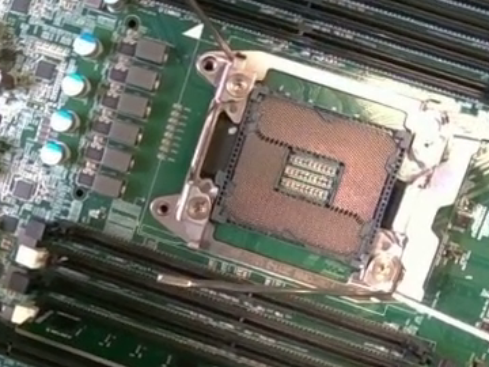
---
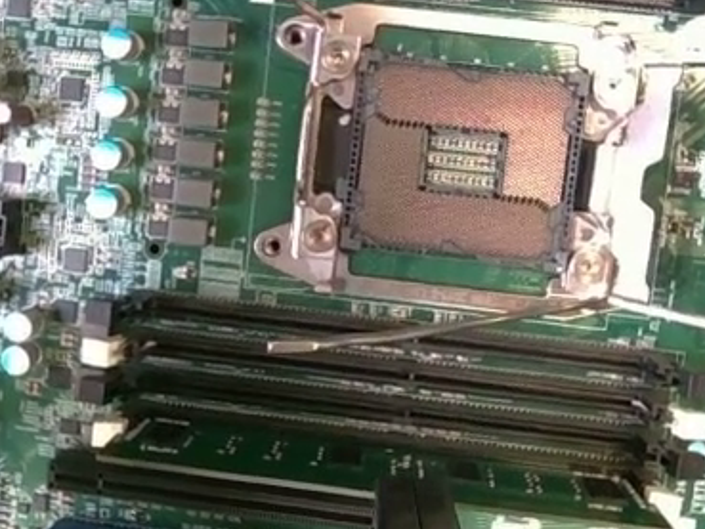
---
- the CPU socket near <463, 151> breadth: 5.8 centimetres.
